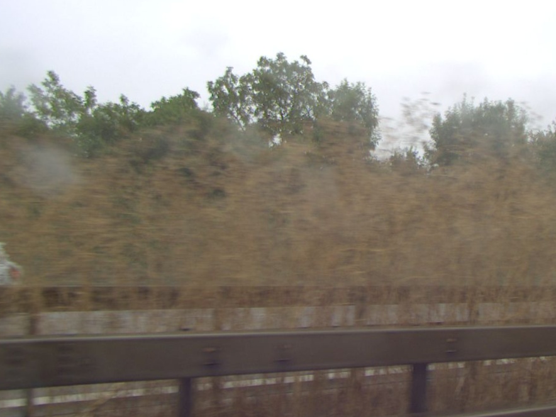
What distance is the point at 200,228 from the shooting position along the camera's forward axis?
3.51m

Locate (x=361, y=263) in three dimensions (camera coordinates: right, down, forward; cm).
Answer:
(44, 28, 321)

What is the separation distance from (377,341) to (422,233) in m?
0.92

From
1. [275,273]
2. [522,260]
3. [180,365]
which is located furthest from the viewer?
[522,260]

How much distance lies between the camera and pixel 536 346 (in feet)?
12.3

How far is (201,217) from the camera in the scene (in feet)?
11.6

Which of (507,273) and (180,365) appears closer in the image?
(180,365)

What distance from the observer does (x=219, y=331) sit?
3145 millimetres

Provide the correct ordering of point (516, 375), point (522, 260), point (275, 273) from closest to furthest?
point (275, 273)
point (522, 260)
point (516, 375)

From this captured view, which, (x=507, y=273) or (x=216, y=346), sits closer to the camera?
(x=216, y=346)

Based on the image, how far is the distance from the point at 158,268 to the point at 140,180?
29.7 inches

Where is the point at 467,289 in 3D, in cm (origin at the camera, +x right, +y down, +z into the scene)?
(122, 50, 387)

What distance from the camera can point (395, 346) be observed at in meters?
3.09

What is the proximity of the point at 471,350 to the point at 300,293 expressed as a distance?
3.37 feet

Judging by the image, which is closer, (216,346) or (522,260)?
(216,346)

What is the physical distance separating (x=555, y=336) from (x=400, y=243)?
1.17 metres

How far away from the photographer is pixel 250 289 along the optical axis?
11.2 ft

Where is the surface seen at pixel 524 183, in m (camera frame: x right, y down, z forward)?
(1.67, -0.17, 4.07)

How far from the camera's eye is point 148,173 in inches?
165

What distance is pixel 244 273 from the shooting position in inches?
128

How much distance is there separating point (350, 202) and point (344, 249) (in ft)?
1.38

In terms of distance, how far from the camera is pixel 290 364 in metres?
2.96

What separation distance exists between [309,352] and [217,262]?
0.70 metres
